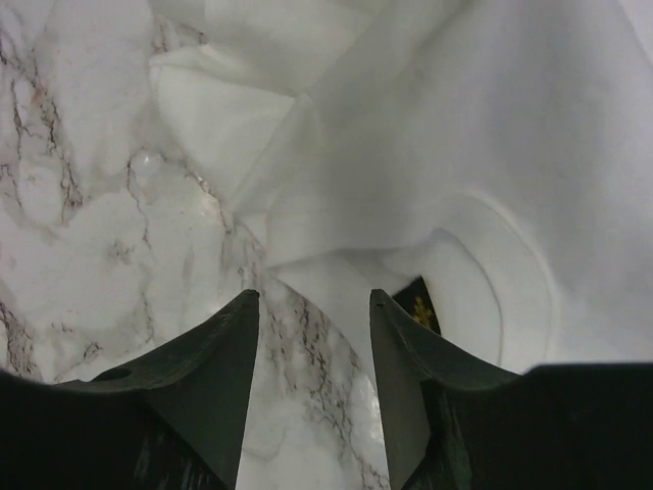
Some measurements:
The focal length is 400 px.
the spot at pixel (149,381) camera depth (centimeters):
7
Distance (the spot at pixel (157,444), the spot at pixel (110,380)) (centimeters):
2
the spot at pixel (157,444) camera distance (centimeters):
6
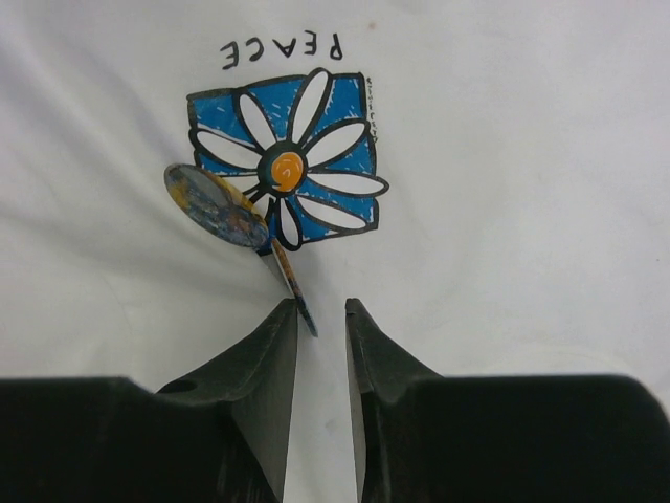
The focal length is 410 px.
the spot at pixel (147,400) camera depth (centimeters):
4
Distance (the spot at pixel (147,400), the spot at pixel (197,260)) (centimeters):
14
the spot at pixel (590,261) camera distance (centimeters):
22
